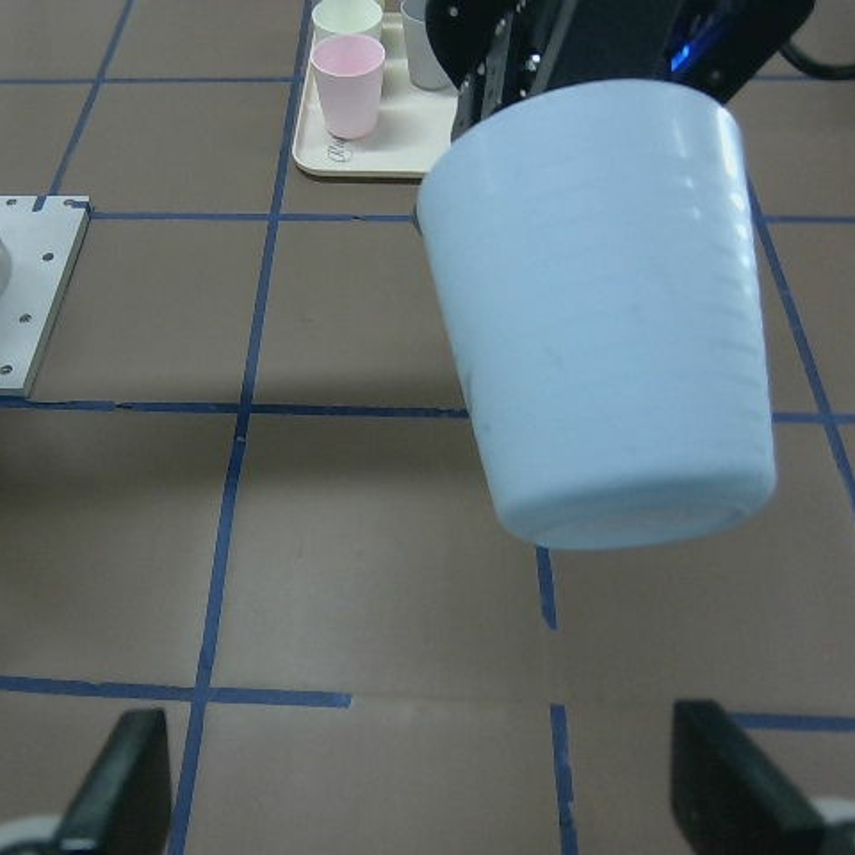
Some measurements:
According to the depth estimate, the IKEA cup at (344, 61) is 88 cm from the camera.
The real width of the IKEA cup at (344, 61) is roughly 6 cm.
